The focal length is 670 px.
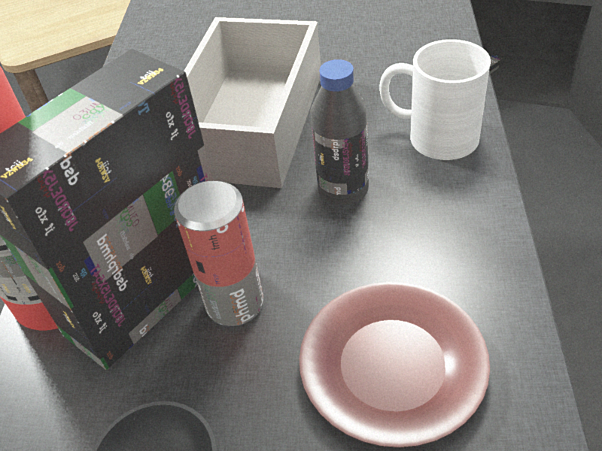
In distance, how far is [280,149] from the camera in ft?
2.244

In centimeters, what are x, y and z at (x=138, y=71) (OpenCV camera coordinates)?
(-12.3, -11.6, 50.2)

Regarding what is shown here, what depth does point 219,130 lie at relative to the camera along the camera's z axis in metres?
0.666

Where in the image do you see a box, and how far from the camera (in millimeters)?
(104,201), 488 millimeters

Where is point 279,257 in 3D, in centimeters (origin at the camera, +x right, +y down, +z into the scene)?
(-2.1, 3.1, 64.2)

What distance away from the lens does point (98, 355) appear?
1.820 feet

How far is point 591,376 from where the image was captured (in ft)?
4.383

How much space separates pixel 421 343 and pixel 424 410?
63mm

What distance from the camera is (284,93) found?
69.5 centimetres

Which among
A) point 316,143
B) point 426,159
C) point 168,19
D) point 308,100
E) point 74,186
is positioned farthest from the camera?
point 168,19

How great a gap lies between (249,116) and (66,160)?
369mm

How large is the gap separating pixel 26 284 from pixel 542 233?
4.319 ft

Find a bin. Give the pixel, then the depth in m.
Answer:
[250,95], 0.820 m

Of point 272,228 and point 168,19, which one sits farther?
point 168,19

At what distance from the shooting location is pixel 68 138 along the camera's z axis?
45.4 centimetres

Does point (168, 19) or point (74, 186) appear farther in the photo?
point (168, 19)

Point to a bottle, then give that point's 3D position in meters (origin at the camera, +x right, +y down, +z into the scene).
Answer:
(340, 135), at (0.036, -0.083, 0.615)

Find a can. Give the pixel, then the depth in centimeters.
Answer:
(220,251), 51.5 centimeters

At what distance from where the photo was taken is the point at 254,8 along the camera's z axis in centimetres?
96.7

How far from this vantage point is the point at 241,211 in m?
0.511

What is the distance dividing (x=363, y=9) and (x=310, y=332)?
551 mm
